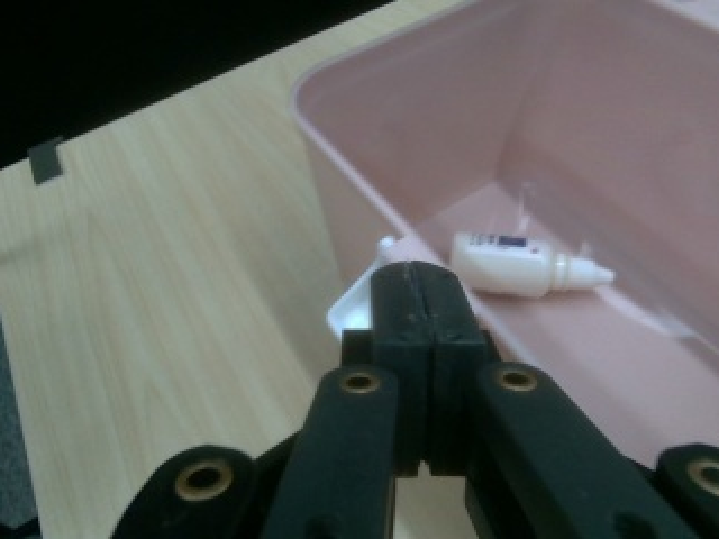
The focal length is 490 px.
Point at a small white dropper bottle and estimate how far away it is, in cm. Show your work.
Location: (526, 268)
Edge pixels: (450, 257), (612, 279)
Size in pixels = √((612 - 450)² + (279 - 257)²) = 163 px
Real size ≈ 8.6 cm
Depth = focal length × real size / size in pixels = 490 × 8.6 / 163 = 25.9 cm
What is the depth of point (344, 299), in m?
0.157
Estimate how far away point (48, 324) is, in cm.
29.5
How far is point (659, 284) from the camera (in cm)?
26.5
